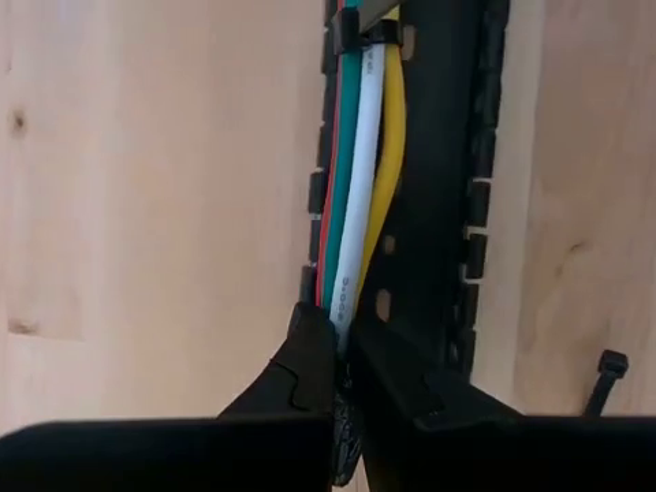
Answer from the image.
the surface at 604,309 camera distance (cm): 16.4
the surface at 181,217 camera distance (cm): 18.2
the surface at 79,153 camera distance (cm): 18.7
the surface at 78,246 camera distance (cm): 18.9
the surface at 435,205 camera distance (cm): 15.8
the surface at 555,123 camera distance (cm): 16.3
